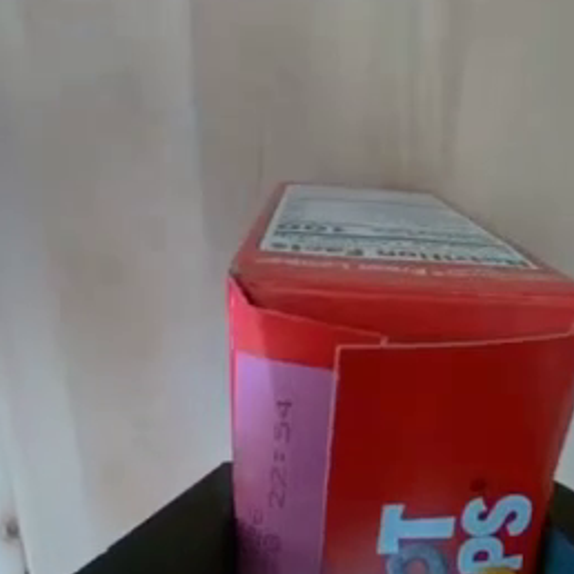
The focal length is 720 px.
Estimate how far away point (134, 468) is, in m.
0.23
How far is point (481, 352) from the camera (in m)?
0.07
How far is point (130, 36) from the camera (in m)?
0.19
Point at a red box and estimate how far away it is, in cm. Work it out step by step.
Location: (410, 332)
Edge pixels: (234, 474), (549, 479)
Size in the image = √((549 − 234)² + (479 − 474)²) = 315 px
Real size ≈ 3.5 cm
Depth = focal length × real size ÷ size in the image = 720 × 3.5 ÷ 315 = 8.0 cm
